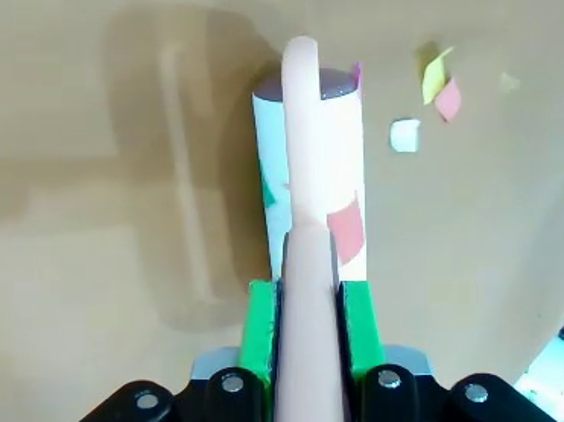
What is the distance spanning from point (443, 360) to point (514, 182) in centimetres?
15.5

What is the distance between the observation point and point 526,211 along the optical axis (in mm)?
454

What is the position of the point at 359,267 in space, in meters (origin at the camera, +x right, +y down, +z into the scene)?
(0.031, 0.023, 0.223)

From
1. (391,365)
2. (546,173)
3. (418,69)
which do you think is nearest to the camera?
(391,365)

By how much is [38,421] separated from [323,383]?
0.134 meters

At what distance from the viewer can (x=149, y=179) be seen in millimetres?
198

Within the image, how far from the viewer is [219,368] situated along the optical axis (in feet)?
0.420

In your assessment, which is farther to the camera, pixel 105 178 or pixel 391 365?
pixel 105 178

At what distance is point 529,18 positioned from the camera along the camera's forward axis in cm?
36.7

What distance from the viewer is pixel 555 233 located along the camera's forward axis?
53.1 centimetres

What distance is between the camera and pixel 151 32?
18.1 centimetres

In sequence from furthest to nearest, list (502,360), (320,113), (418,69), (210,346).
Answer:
(502,360) → (418,69) → (210,346) → (320,113)

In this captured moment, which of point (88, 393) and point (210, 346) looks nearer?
point (88, 393)

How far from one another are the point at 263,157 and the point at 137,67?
57 millimetres

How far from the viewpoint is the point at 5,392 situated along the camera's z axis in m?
0.180

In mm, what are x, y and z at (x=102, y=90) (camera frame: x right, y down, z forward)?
(-60, -40, 175)

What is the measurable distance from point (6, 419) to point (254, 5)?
18.8 cm

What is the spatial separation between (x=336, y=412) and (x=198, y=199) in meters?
0.120

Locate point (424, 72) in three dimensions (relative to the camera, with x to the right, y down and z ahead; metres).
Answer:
(0.079, -0.077, 0.292)

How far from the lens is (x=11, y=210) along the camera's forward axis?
16.6 centimetres

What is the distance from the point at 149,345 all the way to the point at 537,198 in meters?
0.381

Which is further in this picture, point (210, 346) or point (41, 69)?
point (210, 346)

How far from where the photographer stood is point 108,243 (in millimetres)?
194
